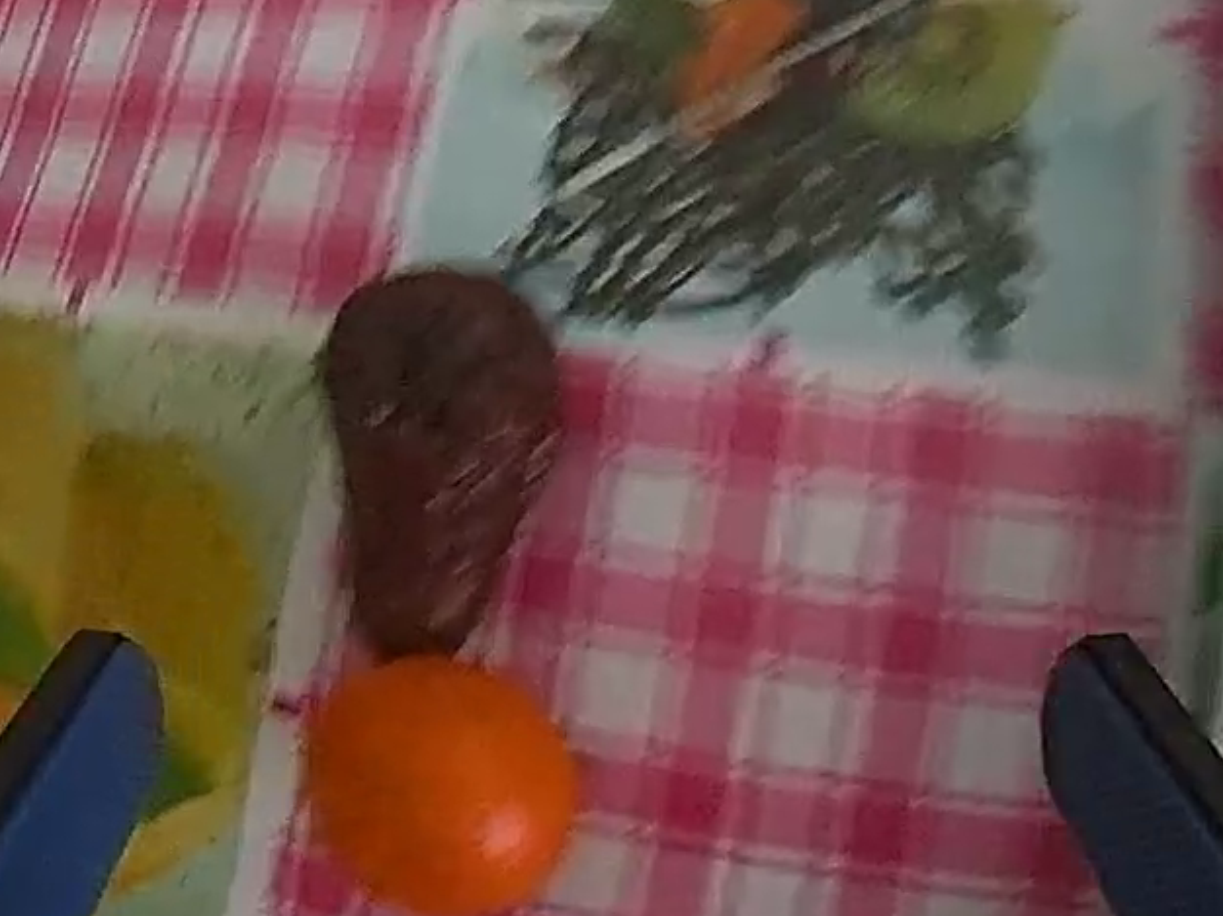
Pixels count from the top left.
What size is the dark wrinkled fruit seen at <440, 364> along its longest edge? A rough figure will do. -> close to 5 centimeters
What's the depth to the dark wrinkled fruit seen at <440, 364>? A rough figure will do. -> Its depth is about 15 centimeters.
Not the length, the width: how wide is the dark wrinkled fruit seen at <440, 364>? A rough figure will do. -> Roughly 3 centimeters.
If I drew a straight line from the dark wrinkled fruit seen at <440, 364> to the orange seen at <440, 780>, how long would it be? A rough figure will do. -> 5 centimeters
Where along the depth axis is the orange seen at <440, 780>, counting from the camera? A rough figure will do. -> The orange seen at <440, 780> sits about 13 centimeters away.
